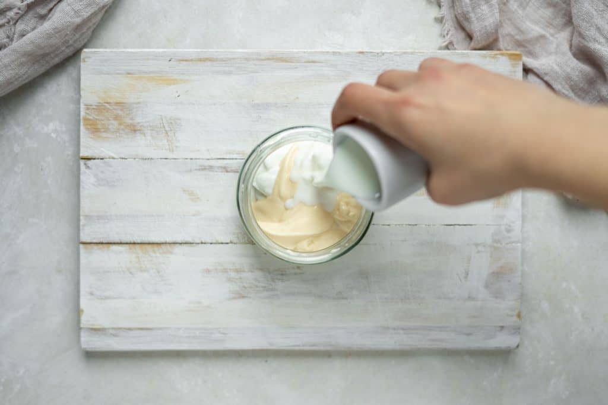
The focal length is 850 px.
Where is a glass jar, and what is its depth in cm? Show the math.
Pixel: (250, 199)
Edges: (259, 143), (323, 262)
Span in the image = sqrt((323 - 259)**2 + (262 - 143)**2) = 135 px
Actual span ~ 9.3 cm
Depth = focal length * actual span / span in the image = 850 * 9.3 / 135 = 58.6 cm
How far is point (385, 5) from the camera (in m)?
0.674
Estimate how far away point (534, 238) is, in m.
0.672
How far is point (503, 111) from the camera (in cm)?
43.9
